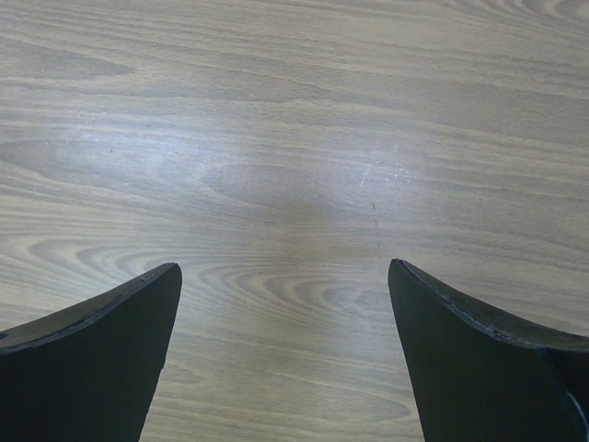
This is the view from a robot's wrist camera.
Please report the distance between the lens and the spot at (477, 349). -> Approx. 78 millimetres
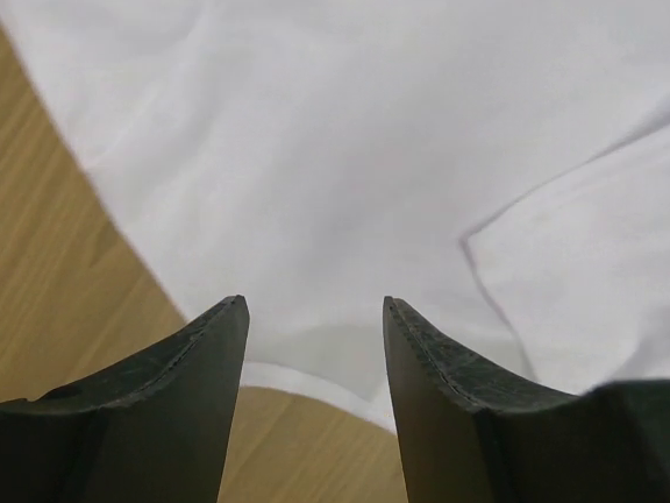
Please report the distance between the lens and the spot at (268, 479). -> Approx. 274 millimetres
